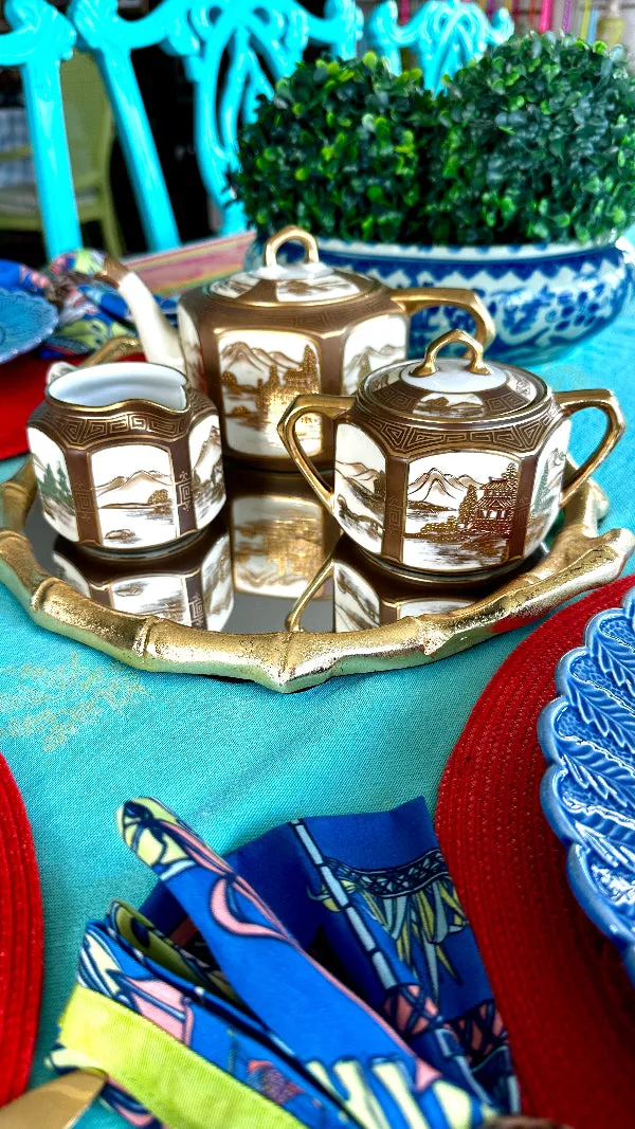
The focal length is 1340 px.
What's the camera depth reading for the porcelain teapot at pixel (280, 339)? 732 mm.
